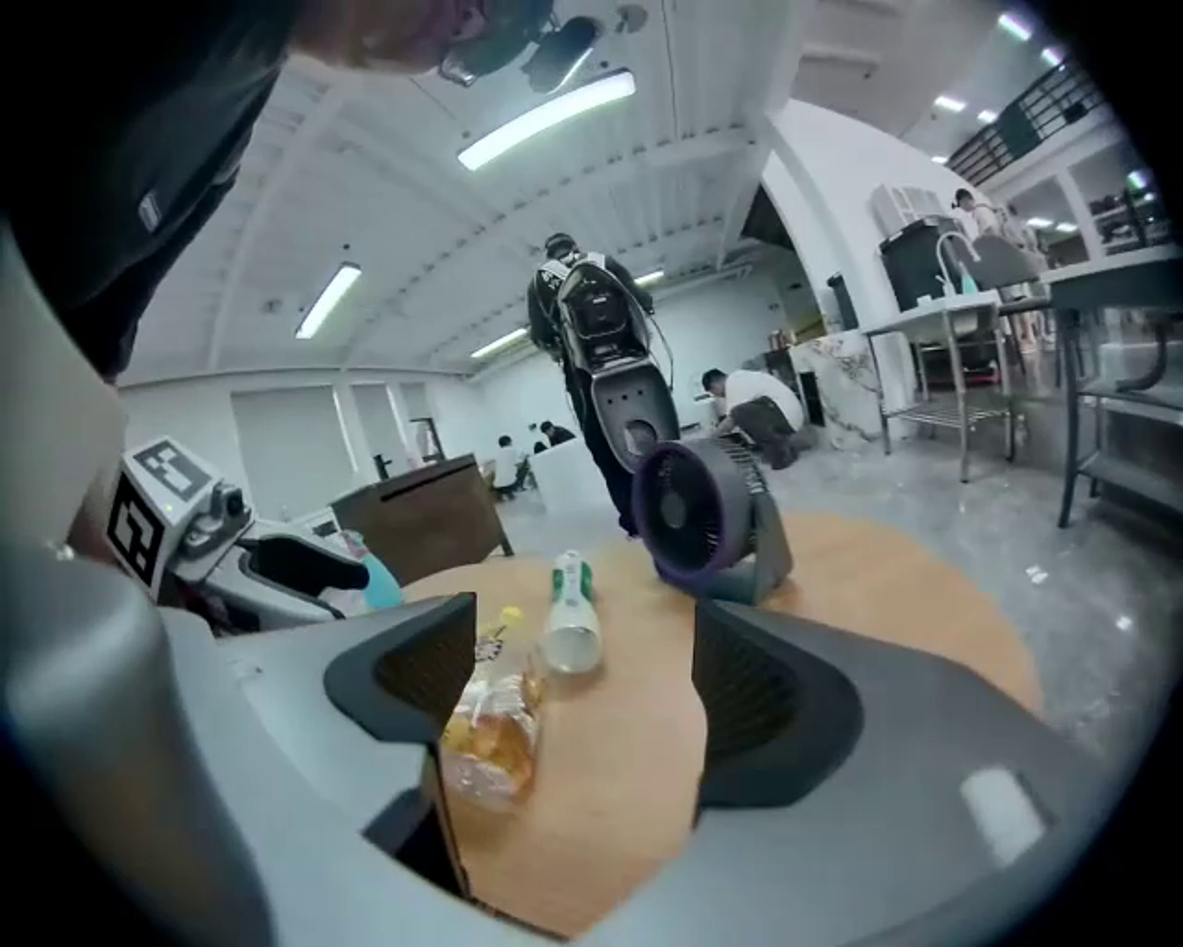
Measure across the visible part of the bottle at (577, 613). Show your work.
Physical span ≈ 4.8 cm
Edges: (549, 613), (596, 613)
Span in pixels = 596 - 549 = 47 px
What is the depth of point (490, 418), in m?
5.48
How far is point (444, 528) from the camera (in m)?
1.38
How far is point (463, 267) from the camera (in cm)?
271.6
